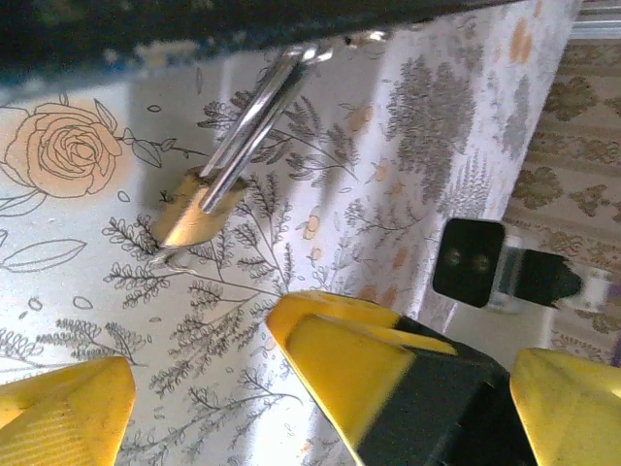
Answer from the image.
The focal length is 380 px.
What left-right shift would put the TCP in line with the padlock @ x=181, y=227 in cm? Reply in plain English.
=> For the fingers to line up with the padlock @ x=181, y=227, the hand should shift 4.6cm to the left.
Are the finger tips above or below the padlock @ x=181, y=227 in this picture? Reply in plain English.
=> The finger tips appear below the padlock @ x=181, y=227 in the picture.
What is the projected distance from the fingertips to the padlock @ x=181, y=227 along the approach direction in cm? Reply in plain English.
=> In the pointing direction, the distance still to close between the jaws and the padlock @ x=181, y=227 is 4.6cm.
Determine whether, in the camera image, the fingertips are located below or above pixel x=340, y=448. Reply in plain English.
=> The fingertips appear above pixel x=340, y=448 in the camera image.
